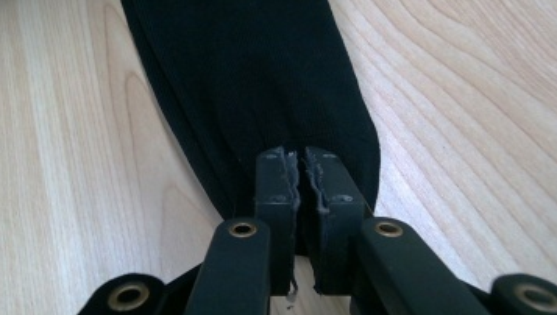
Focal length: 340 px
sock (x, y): (250, 66)
